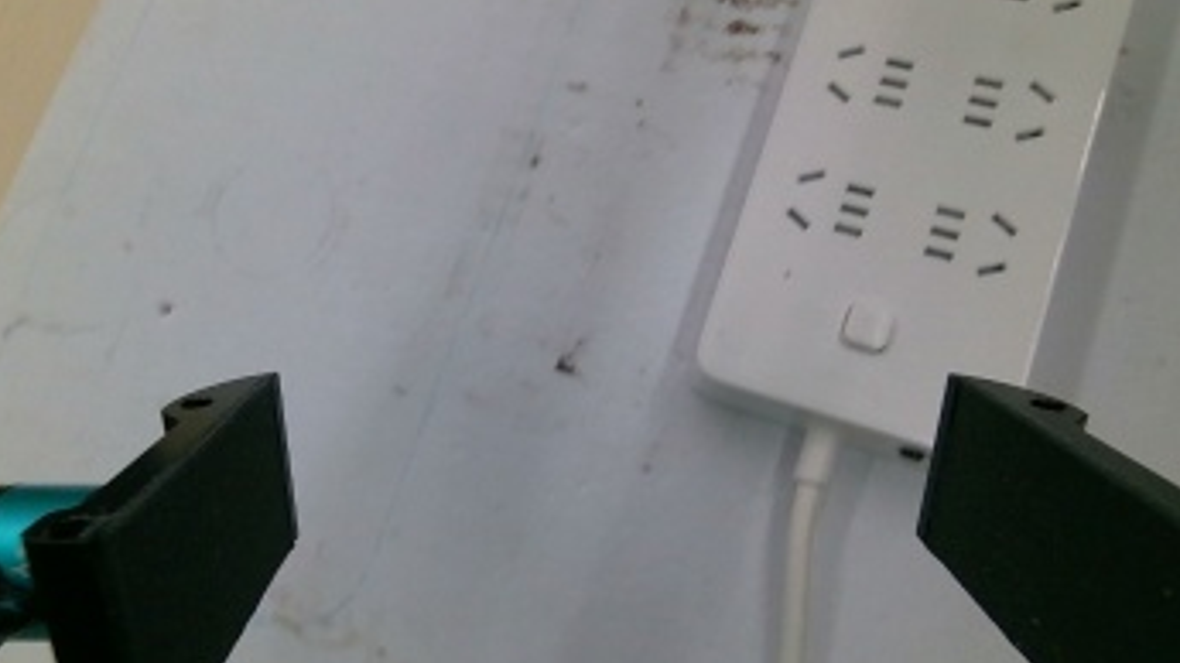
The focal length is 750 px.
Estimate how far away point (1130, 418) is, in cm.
21.7
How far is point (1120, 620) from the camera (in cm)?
7.3
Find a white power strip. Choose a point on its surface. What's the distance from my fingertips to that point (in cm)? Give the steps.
Where the fingertips would meet: pixel (604, 449), depth ≈ 11.4 cm
White power strip: pixel (884, 288), depth ≈ 20.7 cm
Forward = object depth - fingertip depth = 20.7 - 11.4 = 9.3 cm
Right of the fingertips ≈ 8.7 cm
Down from the fingertips ≈ -3.9 cm
Straight-line distance = sqrt(forward^2 + right^2 + down^2) = sqrt(9.3^2 + 8.7^2 + (-3.9)^2) = 13.3 cm
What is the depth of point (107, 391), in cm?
27.8
